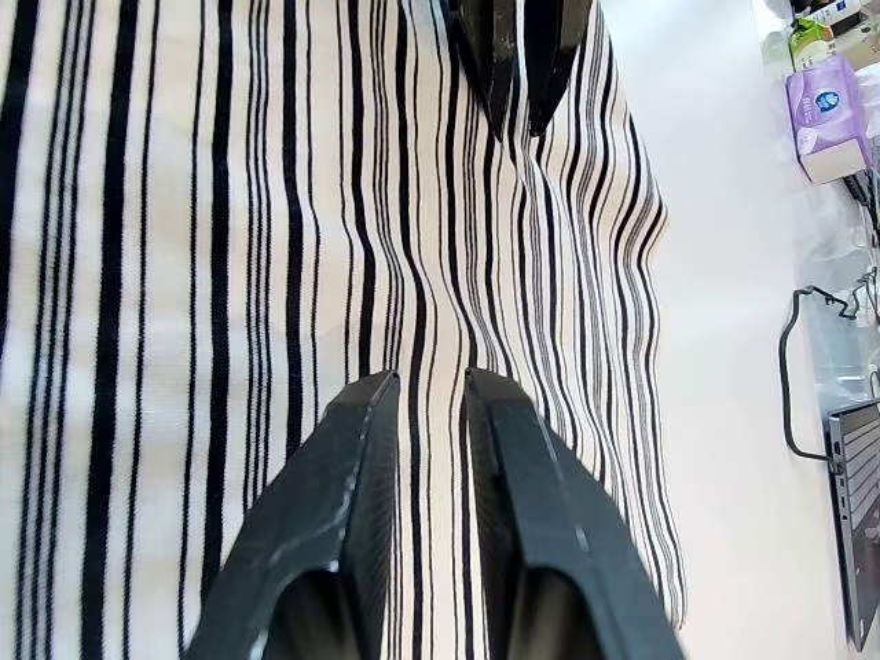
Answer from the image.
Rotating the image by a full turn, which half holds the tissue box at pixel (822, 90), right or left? Right
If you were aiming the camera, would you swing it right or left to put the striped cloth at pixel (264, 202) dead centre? Left
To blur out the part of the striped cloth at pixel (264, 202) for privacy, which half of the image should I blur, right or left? Left
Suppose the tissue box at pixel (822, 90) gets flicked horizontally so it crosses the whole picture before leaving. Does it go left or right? Left
